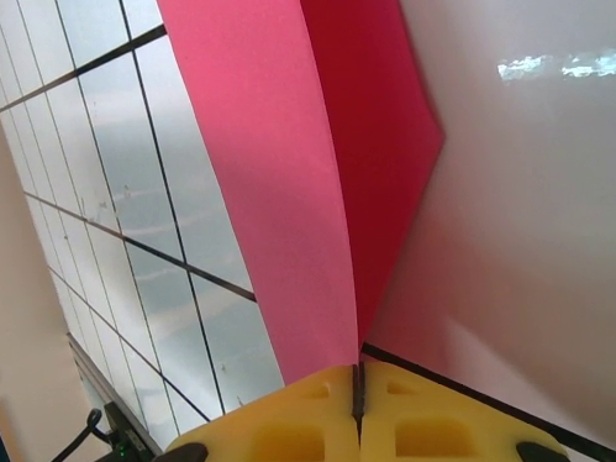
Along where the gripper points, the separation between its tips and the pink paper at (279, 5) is 4.4 centimetres.
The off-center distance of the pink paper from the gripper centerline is 1.7 centimetres to the left.
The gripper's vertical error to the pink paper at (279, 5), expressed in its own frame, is 6.5 centimetres up.
